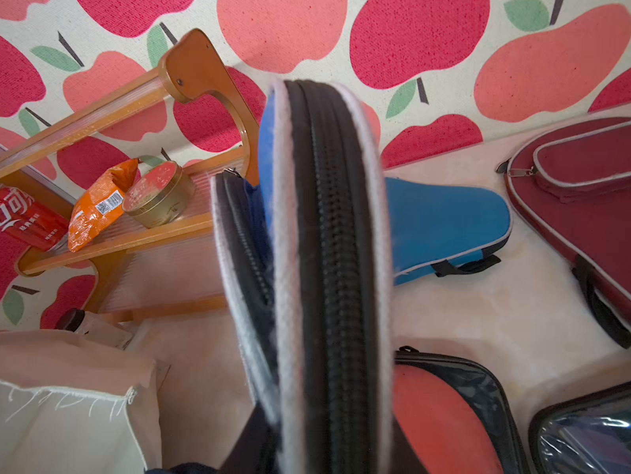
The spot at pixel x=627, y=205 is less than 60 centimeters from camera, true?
Yes
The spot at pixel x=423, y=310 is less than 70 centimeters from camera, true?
Yes
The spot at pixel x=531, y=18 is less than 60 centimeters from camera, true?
Yes
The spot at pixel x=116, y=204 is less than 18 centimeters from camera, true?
No
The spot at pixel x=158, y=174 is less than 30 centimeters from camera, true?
No
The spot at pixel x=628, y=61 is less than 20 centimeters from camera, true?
No
